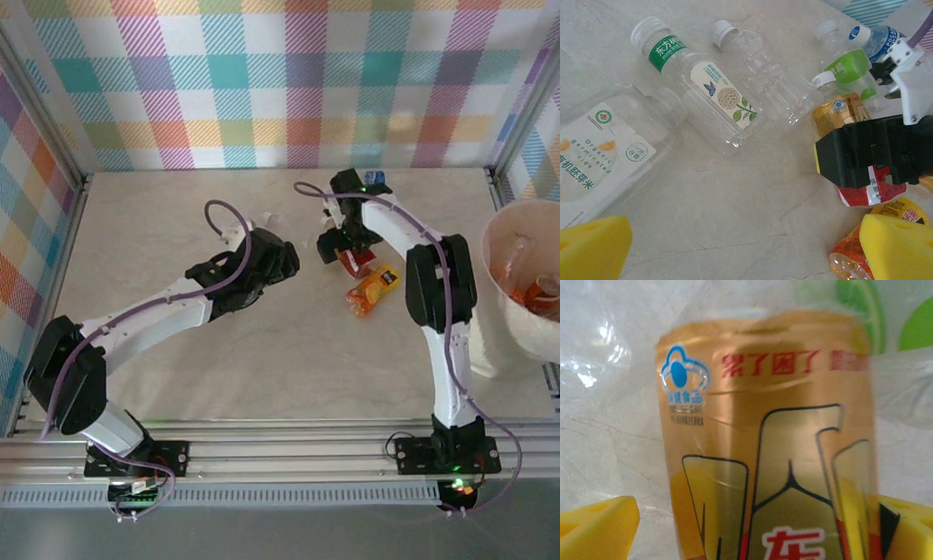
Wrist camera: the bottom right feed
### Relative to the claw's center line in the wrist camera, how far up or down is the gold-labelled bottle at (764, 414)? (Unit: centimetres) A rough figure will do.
up: 5

